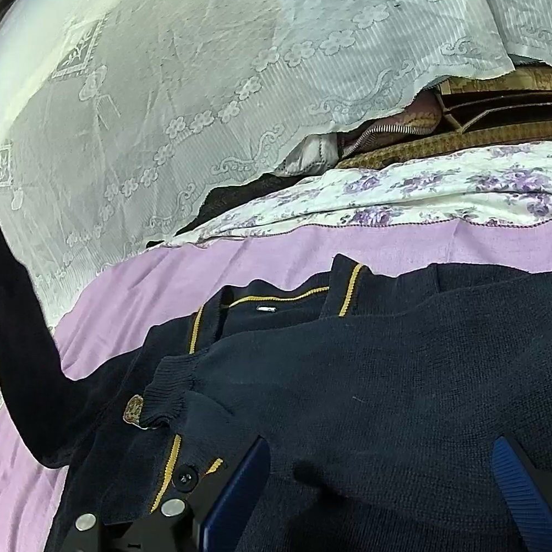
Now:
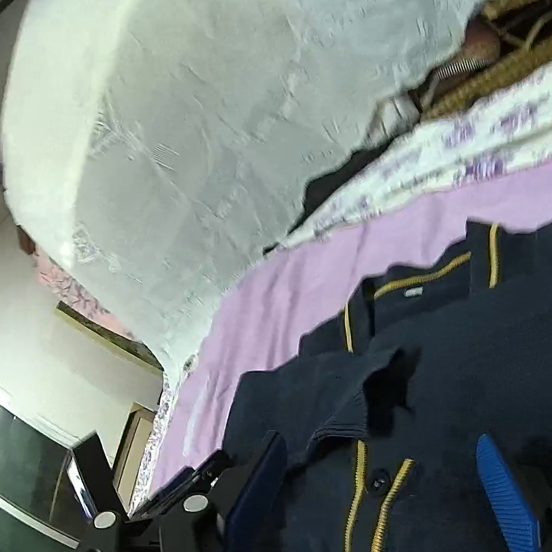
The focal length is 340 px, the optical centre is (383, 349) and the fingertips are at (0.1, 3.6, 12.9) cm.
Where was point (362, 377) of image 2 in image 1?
[192, 375]
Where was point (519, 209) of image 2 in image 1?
[390, 256]
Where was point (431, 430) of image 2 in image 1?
[249, 433]
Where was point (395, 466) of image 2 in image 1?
[206, 463]
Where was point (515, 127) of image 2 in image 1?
[415, 188]
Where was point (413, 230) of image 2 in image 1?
[287, 256]
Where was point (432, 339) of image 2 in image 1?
[271, 353]
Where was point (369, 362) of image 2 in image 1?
[202, 363]
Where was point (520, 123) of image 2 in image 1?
[421, 186]
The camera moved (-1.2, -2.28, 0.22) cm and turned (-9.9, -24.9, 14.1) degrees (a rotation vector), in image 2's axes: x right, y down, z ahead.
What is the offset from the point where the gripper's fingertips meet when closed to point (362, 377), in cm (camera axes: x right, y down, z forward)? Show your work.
Same point in image 1: (192, 375)
Lens distortion: too large to triangulate
Depth by eye ~ 22.3 cm
Right of the camera = (x - centre x) * depth / focal length = (362 - 383) * 22.3 / 340 = -1.4 cm
Down from the camera = (y - centre y) * depth / focal length = (377 - 349) * 22.3 / 340 = 1.8 cm
Offset = (right, down, depth) - fingertips = (-1.4, 1.8, 22.3) - (0.1, 3.6, 12.9) = (-1.5, -1.8, 9.4) cm
Between the fingers? no
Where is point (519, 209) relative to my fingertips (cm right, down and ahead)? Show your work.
Same point in image 1: (390, 256)
Lens distortion: too large to triangulate
Depth by eye ~ 20.7 cm
Right of the camera ~ 9.4 cm
Down from the camera ~ -9.7 cm
Offset = (right, down, depth) - fingertips = (9.4, -9.7, 20.7) - (0.1, 3.6, 12.9) = (9.3, -13.3, 7.8) cm
Between the fingers? no
